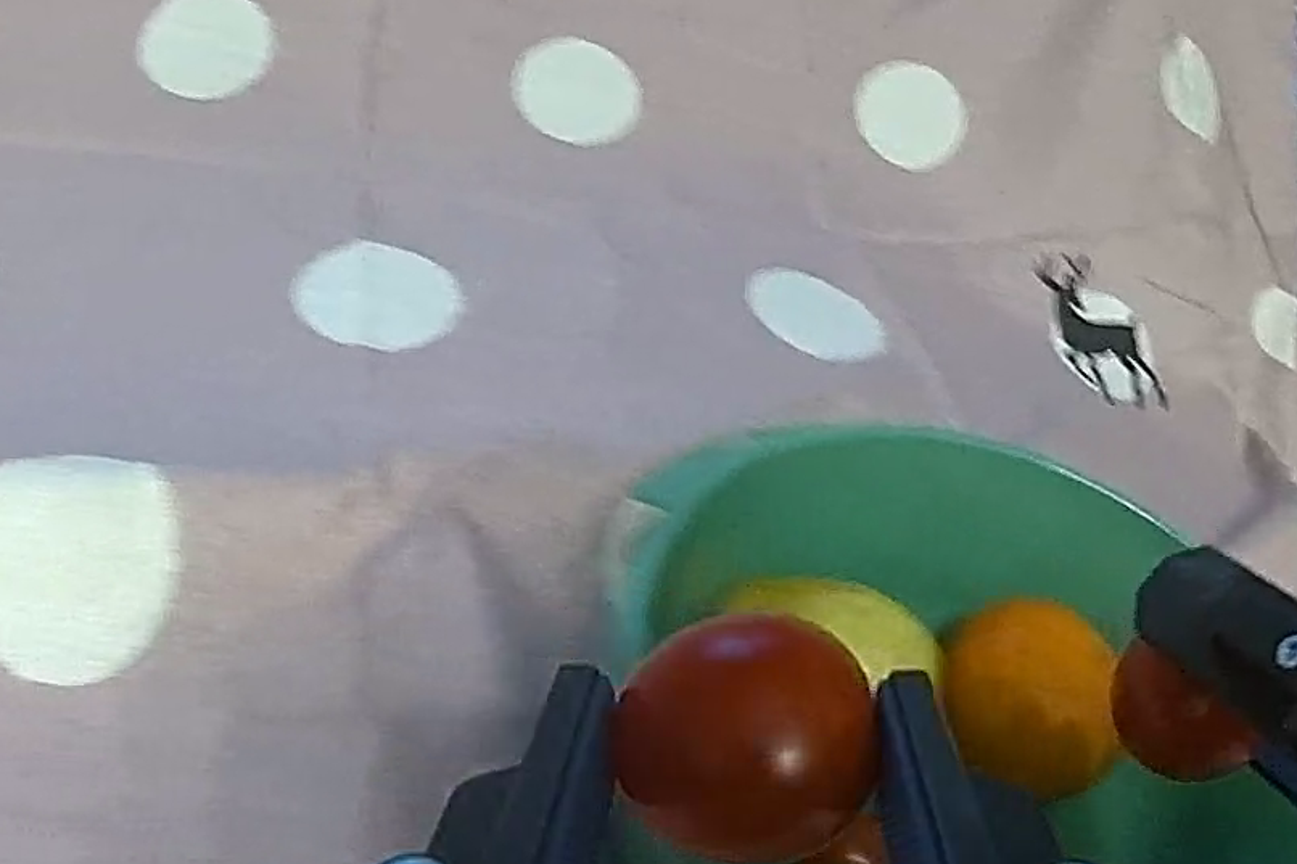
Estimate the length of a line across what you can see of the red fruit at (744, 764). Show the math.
Actual span ≈ 3.0 cm
Opposite edges: (744, 615), (744, 861)
Span in pixels = 861 − 615 = 246 px
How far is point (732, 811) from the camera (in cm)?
10.7
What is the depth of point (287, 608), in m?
0.233
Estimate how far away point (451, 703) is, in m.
0.217
